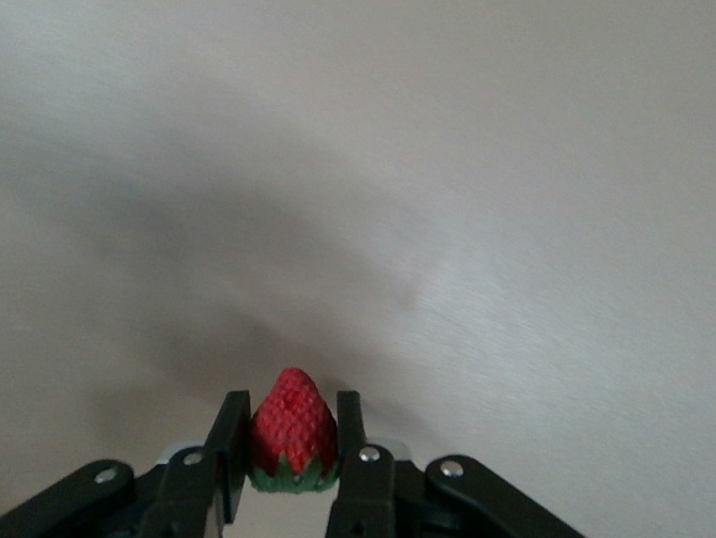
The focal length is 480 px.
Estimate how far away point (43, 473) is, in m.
0.187
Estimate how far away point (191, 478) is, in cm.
10.9
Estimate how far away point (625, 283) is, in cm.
18.4
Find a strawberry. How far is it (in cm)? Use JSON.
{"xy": [292, 426], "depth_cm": 13.7}
